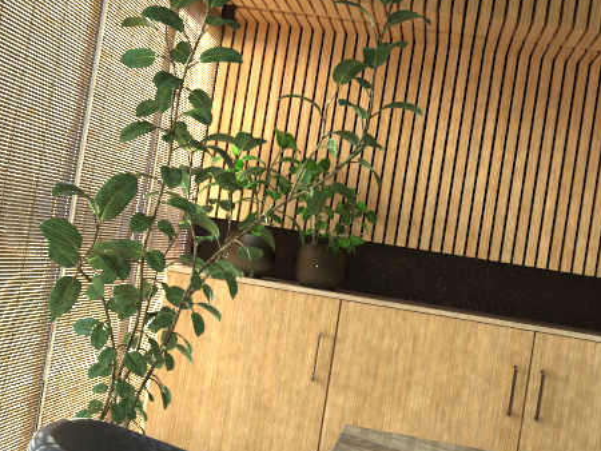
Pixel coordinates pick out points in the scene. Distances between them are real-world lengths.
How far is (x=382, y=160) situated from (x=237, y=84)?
4.05ft

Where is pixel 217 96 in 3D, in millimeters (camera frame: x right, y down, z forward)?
(-599, -924, 8445)

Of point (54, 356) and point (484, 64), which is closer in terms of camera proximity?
point (54, 356)

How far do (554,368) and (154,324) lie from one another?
264 centimetres

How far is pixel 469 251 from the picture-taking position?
821 cm

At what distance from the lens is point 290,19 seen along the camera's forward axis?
8.10 meters

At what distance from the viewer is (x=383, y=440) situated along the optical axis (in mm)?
4203

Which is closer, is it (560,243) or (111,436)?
(111,436)

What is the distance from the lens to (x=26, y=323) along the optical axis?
5.59 metres

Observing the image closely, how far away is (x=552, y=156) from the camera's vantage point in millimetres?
8366

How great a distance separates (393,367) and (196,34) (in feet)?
8.22

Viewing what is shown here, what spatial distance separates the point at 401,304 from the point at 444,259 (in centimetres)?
92

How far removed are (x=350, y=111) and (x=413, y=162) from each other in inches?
22.3

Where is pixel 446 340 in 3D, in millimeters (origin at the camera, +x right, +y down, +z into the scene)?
(928, 734, 7616)

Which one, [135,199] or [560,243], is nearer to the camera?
[135,199]

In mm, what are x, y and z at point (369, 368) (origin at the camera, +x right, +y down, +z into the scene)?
(439, 921, 7666)

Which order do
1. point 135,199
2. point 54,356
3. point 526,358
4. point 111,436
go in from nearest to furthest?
point 111,436 < point 54,356 < point 135,199 < point 526,358

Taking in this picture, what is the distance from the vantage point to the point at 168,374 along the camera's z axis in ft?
25.6

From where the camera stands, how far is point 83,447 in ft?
11.7

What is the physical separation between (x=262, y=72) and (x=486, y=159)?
169 centimetres

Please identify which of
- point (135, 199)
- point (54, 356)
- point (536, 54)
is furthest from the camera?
point (536, 54)

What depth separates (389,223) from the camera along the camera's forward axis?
27.2 feet

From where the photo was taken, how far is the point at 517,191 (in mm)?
8191
